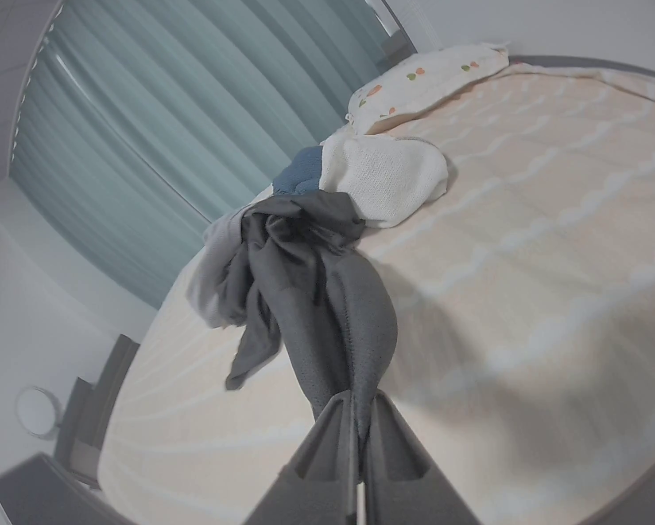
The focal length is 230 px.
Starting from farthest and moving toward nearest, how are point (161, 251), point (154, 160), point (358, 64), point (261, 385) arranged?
point (161, 251) → point (154, 160) → point (358, 64) → point (261, 385)

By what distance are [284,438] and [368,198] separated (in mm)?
248

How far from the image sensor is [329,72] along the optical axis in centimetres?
109.5

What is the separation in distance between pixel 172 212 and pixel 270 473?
198.7cm

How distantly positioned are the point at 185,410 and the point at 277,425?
253mm

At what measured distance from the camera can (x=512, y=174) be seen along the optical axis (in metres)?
0.180

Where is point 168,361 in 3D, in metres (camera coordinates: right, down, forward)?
(-0.425, 0.252, 0.514)

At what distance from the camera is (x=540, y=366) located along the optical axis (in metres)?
0.085

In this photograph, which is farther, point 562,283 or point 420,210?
point 420,210

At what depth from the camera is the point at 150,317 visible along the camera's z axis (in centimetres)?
234.6

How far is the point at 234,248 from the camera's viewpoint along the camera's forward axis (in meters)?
0.358

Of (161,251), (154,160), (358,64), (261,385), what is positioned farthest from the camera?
(161,251)

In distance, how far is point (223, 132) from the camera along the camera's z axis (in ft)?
4.265

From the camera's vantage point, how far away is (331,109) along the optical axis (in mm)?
1228

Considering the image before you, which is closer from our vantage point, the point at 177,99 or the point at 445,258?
the point at 445,258

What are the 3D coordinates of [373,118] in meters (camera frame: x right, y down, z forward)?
(0.100, -0.335, 0.477)

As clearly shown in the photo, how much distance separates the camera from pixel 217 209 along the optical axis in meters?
1.642

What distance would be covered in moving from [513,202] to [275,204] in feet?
0.799

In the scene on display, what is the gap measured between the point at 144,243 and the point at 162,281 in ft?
1.590

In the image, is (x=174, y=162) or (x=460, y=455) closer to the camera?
(x=460, y=455)

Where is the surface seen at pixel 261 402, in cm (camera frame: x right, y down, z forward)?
(-7.3, 14.6, 21.5)

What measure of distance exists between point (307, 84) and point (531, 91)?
124.2 centimetres

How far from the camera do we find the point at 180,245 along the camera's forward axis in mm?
1848
